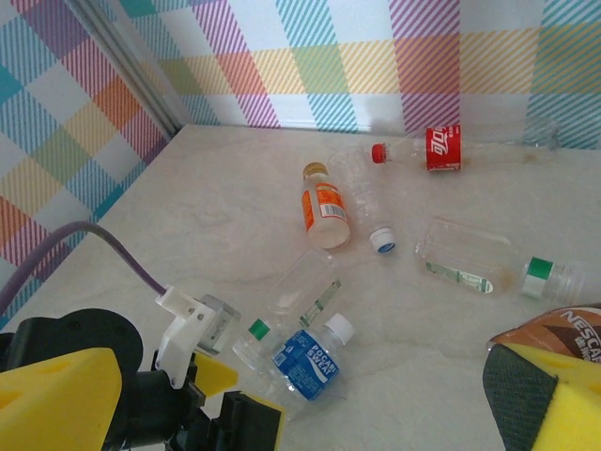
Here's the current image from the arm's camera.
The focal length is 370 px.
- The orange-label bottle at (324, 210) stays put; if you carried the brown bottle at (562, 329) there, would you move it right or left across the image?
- left
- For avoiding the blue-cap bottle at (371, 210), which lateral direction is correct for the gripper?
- left
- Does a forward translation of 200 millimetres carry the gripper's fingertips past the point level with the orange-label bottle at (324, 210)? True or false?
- false
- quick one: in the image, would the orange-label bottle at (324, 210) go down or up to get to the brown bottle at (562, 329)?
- down
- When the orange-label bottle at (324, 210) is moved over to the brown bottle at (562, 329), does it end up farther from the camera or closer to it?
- closer
